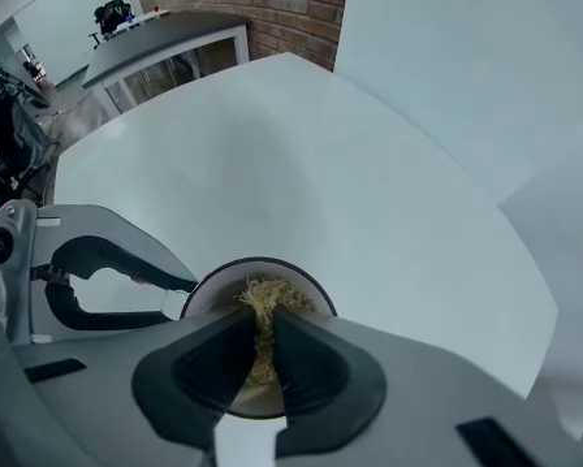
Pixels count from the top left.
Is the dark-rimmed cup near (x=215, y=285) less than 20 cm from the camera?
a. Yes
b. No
a
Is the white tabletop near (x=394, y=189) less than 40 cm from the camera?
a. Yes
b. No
a
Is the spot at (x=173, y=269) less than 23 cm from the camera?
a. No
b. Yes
b
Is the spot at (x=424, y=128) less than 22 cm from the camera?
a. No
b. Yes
a
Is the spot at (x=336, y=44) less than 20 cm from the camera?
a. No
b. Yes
a
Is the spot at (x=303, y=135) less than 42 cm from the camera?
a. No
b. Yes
b
